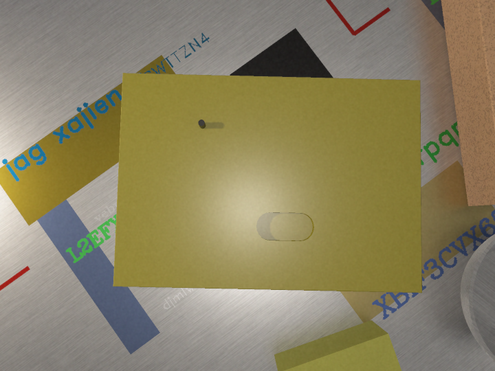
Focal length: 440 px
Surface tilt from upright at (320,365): 90°
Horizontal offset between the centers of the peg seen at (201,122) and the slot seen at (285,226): 8.8 cm
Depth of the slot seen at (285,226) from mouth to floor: 0.6 cm
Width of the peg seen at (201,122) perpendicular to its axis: 0.4 cm
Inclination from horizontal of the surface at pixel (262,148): 0°
